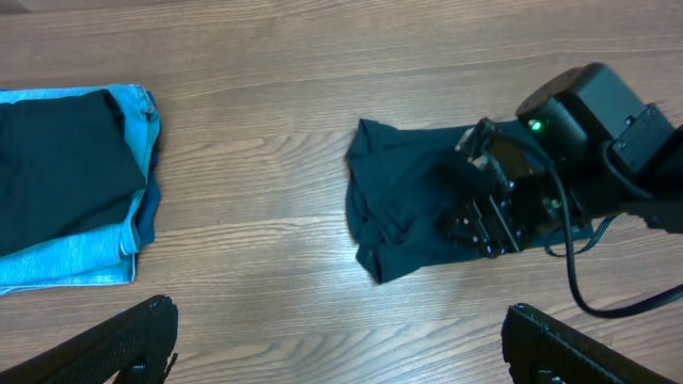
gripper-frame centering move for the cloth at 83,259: left 305 mm, then down 177 mm
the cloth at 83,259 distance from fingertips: 437 mm
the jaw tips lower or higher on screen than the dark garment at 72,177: lower
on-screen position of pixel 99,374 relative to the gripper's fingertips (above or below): below
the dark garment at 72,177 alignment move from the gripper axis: left 299 mm, then down 80 mm
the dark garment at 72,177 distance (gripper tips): 415 mm
